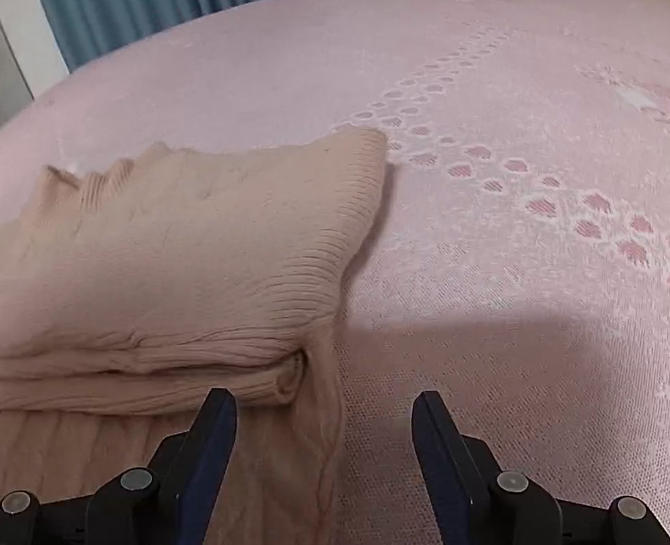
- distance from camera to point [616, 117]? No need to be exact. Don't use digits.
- Twenty-six centimetres
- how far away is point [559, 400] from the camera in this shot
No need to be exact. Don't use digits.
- Twelve centimetres
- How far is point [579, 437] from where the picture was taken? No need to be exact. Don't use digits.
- Eleven centimetres
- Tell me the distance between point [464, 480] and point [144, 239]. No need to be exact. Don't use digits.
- Nineteen centimetres
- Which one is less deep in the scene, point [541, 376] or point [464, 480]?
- Point [464, 480]
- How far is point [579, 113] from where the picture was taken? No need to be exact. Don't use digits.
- Twenty-six centimetres
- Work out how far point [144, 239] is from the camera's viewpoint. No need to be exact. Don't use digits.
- Twenty centimetres
